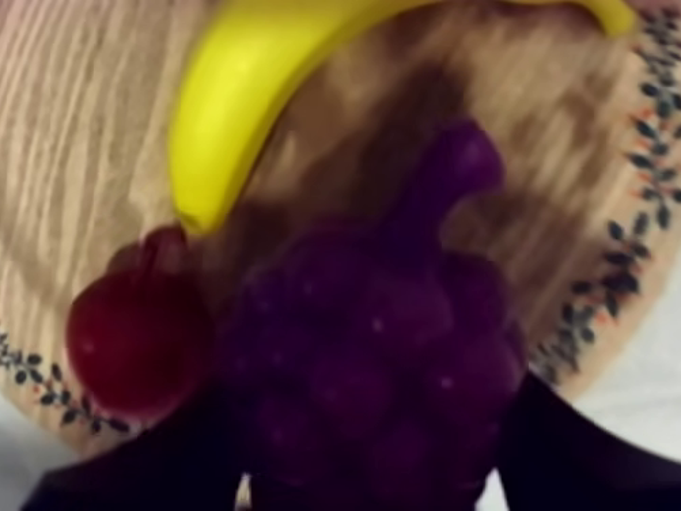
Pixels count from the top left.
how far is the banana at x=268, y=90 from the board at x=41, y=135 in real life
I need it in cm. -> Close to 8.9 cm.
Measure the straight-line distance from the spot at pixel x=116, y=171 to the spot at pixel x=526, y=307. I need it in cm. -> Around 14.2 cm, point to point.
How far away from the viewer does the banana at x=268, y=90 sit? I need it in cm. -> Maybe 12.5 cm.
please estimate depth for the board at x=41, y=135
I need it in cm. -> Estimated at 15.4 cm.
